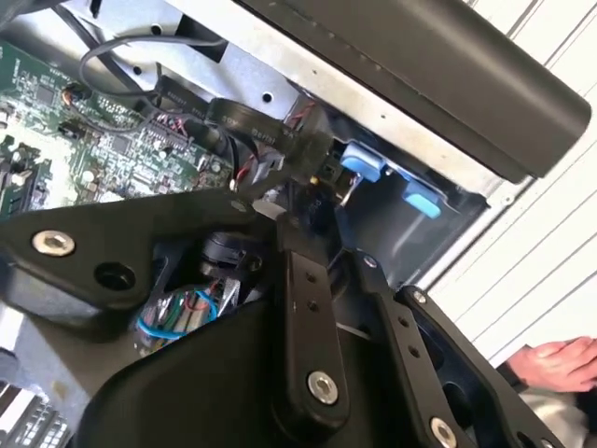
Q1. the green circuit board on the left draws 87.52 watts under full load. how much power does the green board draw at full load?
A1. 87.52 watts

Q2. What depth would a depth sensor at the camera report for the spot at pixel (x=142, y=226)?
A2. around 3.3 inches

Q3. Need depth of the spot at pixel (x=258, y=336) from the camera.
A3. around 3.1 inches

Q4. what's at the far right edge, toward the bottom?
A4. a person's hand

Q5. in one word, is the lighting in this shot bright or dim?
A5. bright

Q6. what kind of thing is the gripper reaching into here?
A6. an open computer case

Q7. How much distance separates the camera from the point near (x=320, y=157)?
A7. around 4.0 inches

